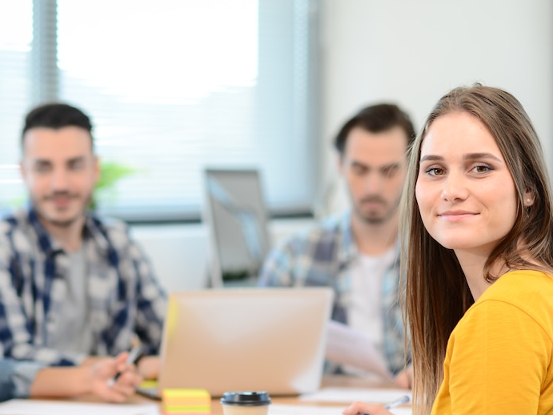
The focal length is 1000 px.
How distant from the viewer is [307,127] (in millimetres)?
5210

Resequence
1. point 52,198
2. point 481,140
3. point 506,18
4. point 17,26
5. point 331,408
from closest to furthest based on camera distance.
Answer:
1. point 481,140
2. point 331,408
3. point 52,198
4. point 17,26
5. point 506,18

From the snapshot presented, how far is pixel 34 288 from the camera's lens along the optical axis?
2907 millimetres

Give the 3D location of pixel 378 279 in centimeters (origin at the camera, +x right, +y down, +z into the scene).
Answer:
(33, 23, 322)

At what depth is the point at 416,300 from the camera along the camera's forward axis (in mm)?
1627

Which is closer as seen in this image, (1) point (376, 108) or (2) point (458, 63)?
(1) point (376, 108)

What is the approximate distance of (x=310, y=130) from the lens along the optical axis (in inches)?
205

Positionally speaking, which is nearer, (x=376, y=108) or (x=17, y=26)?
(x=376, y=108)

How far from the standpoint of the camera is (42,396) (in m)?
2.44

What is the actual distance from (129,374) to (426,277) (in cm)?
96

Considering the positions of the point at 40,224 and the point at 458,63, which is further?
the point at 458,63

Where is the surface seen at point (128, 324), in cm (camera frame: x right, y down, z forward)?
(-46, 36, 311)

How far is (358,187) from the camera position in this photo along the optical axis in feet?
10.8

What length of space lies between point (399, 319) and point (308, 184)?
2.34 metres

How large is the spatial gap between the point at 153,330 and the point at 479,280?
1804 millimetres

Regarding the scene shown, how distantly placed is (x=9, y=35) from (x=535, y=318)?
3.14 meters

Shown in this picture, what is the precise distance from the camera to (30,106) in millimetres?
4058

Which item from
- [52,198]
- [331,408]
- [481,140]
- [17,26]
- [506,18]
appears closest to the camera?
[481,140]

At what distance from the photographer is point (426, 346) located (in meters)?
1.63

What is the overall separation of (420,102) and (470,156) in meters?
3.43

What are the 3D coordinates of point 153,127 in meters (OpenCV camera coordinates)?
(-0.56, -0.36, 4.53)

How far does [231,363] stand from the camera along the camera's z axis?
2.35 metres

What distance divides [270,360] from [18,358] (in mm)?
777
